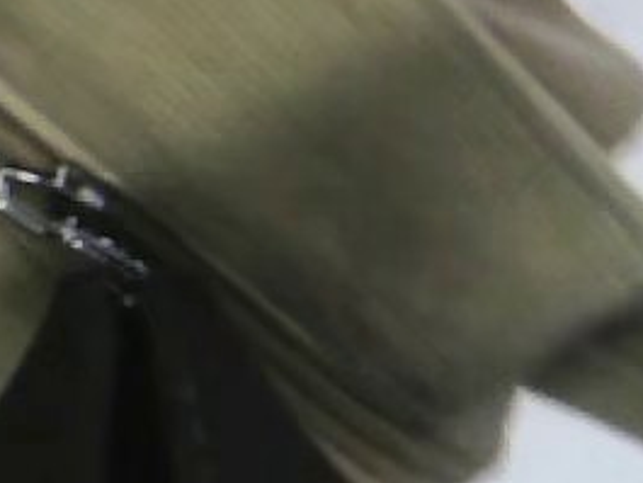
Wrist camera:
The camera sees pixel <520, 455> at a depth of 349 mm.
Between pixel <132, 404> and pixel <35, 447>, the one lying at greater depth is pixel <132, 404>.
The additional distance from the camera to pixel <542, 423>, beyond pixel <90, 389>, is 254 mm.
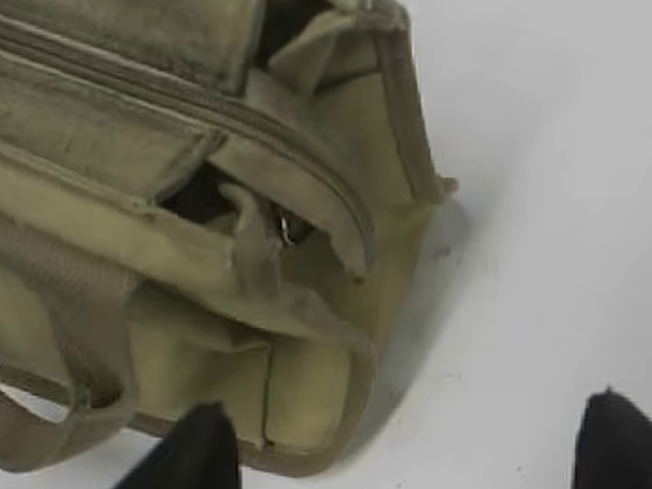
The camera sees pixel <273, 119> at a depth of 257 mm.
Between pixel <445, 17> and pixel <458, 330>, the one lying at greater depth is pixel <445, 17>.
